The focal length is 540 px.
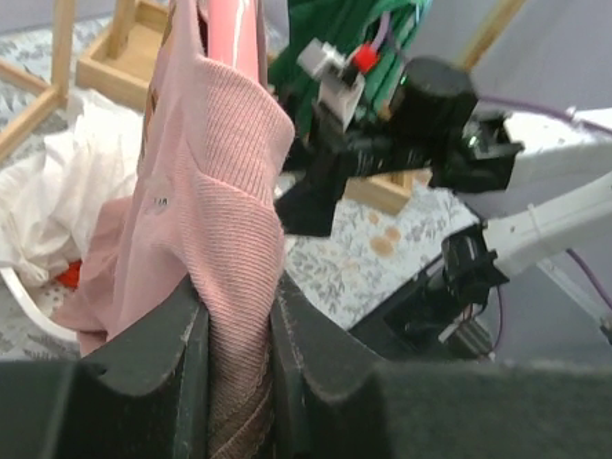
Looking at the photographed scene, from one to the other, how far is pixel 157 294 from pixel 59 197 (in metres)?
0.491

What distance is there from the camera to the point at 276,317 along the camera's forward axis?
0.100 m

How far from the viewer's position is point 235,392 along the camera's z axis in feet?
0.335

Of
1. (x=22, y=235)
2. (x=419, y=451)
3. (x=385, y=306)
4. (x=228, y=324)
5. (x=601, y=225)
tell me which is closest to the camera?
(x=419, y=451)

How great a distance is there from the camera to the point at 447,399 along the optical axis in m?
0.034

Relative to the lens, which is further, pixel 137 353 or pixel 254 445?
pixel 254 445

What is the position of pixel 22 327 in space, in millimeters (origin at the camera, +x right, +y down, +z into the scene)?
(-315, 110, 575)

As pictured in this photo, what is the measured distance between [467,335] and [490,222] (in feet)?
0.595

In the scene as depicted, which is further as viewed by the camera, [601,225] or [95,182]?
[601,225]

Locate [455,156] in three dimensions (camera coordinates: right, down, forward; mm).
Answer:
(146, -73, 550)

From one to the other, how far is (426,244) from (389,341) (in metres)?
0.211

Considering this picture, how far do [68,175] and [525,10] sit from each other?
727mm

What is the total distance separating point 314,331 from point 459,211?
3.107 feet

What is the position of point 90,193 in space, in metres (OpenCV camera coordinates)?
(-0.240, -0.040, 0.580)

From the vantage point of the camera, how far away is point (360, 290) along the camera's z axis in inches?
31.52

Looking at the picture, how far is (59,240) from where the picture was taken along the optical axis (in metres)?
0.574

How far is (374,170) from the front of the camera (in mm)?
543

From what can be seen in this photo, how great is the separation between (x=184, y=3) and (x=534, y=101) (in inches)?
35.14

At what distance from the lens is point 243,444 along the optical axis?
0.102 m

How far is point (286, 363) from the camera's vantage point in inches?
3.10

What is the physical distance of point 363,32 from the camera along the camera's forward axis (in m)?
0.706

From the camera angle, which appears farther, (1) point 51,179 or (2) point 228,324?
(1) point 51,179

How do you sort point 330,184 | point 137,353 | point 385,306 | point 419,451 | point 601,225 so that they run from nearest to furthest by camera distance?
point 419,451, point 137,353, point 330,184, point 601,225, point 385,306
